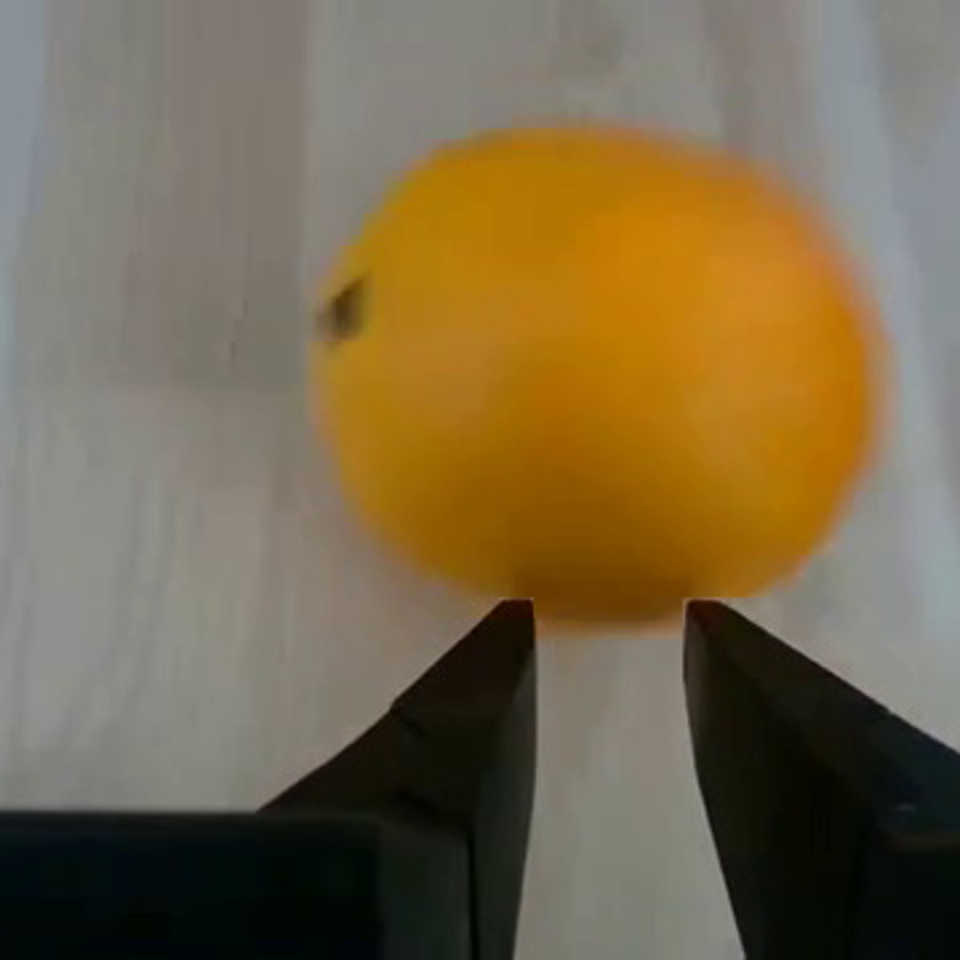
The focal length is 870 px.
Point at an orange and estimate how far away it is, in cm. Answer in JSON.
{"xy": [593, 358], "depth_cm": 11.3}
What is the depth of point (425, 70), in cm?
19.5
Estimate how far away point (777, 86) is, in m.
0.23
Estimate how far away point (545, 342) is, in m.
0.11
